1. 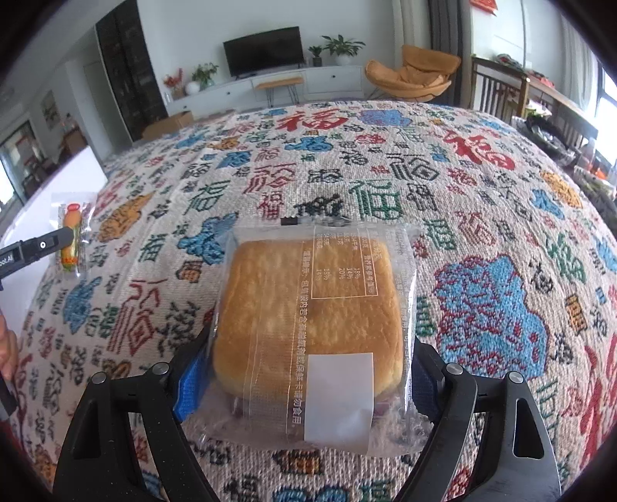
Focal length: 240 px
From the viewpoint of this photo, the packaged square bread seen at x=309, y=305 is 8.8 centimetres away.
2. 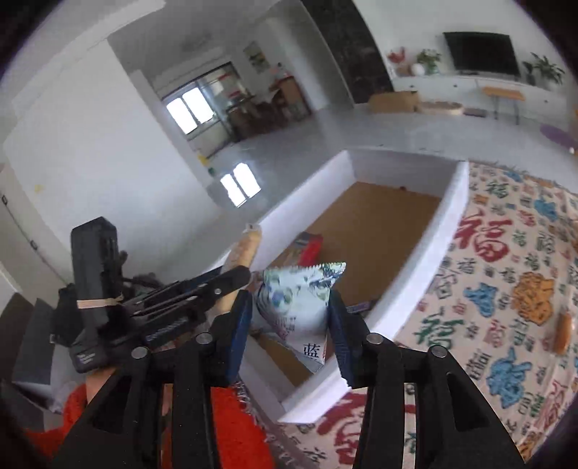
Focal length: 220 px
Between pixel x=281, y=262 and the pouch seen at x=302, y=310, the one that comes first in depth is the pouch seen at x=302, y=310.
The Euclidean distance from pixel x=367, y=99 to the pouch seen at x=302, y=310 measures 350.5 centimetres.
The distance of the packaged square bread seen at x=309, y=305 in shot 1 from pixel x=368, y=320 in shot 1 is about 2.3 centimetres.
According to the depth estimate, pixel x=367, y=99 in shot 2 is 265.8 centimetres from the camera.
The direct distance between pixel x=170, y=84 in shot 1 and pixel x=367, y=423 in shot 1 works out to 339.1 centimetres.
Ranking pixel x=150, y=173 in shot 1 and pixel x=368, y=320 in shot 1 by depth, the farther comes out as pixel x=150, y=173 in shot 1.
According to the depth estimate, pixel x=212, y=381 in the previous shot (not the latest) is 8.0 centimetres from the camera.
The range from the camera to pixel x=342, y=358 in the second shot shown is 7.7 centimetres.
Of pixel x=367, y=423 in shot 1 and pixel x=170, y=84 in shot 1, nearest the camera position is pixel x=367, y=423 in shot 1.
